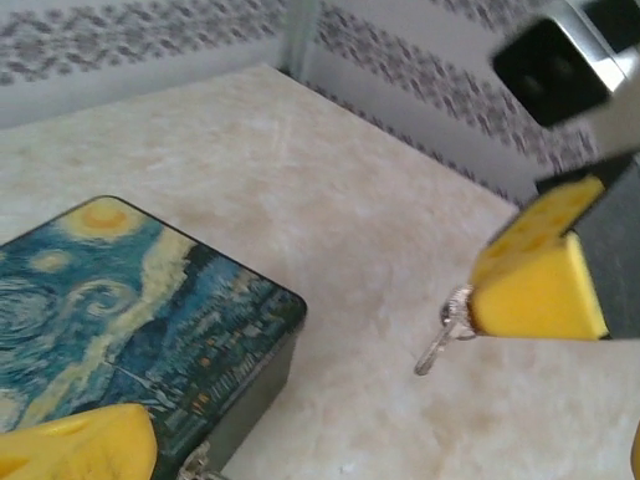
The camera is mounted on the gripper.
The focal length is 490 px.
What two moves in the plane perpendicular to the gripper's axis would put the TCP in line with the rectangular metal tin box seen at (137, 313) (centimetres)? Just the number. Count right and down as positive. -15.0, 8.5
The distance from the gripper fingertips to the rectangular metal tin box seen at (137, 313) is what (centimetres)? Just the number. 24.3
